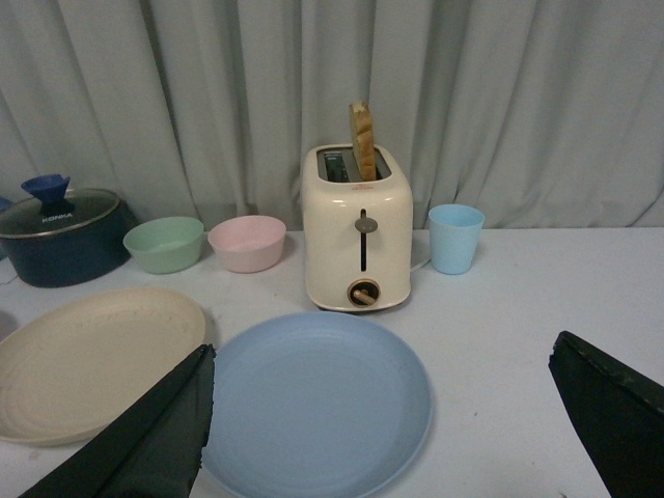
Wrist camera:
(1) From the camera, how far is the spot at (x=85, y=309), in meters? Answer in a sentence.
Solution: The range from the camera to the spot at (x=85, y=309) is 0.515 m.
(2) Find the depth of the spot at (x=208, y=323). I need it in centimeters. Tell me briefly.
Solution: The spot at (x=208, y=323) sits 51.9 cm from the camera.
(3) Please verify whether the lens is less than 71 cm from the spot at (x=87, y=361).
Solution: Yes.
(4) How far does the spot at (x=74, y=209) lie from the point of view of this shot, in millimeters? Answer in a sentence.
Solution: The spot at (x=74, y=209) appears at a camera distance of 601 mm.
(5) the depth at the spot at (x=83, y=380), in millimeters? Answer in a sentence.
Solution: From the lens, the spot at (x=83, y=380) is about 432 mm away.
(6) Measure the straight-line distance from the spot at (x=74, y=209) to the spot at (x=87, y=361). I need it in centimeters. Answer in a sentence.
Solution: The vector from the spot at (x=74, y=209) to the spot at (x=87, y=361) has a length of 26.0 cm.
